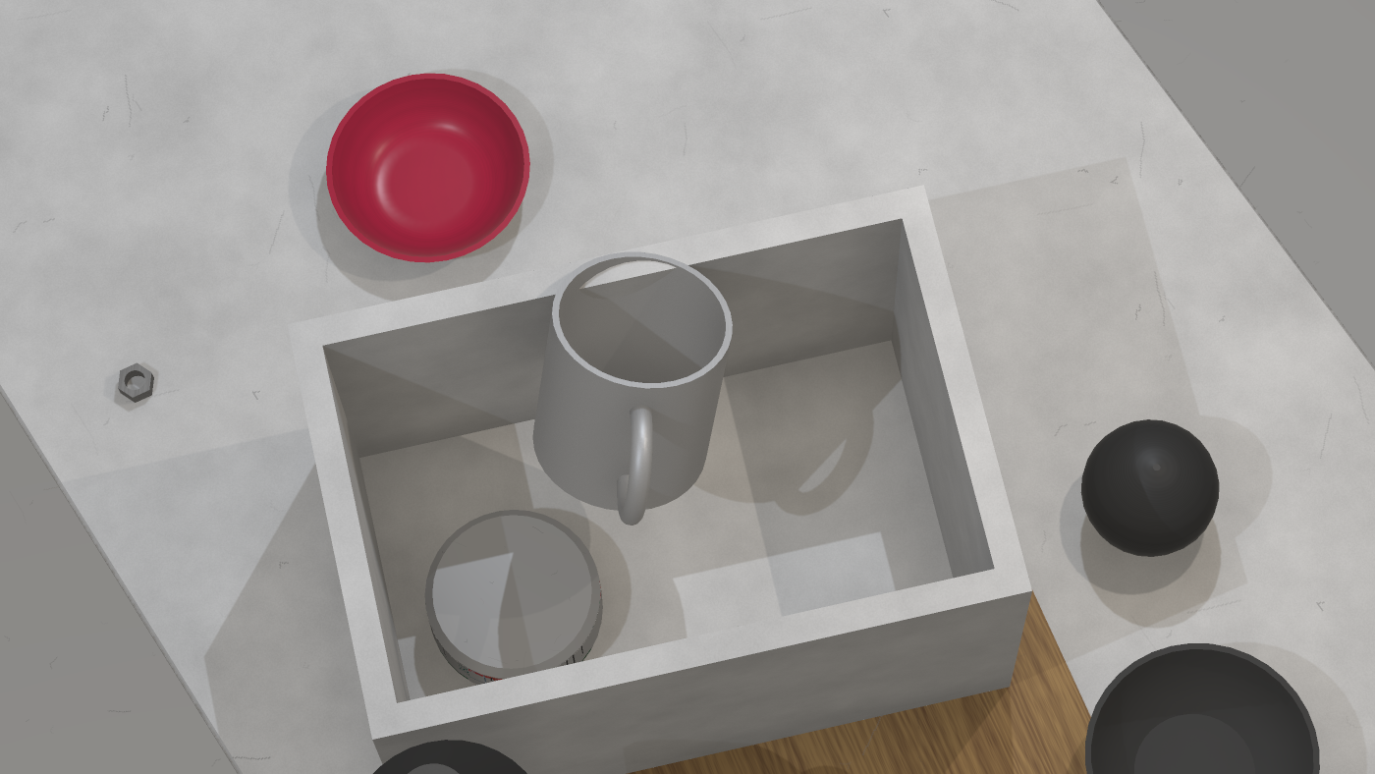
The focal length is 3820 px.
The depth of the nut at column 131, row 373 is 6 feet.
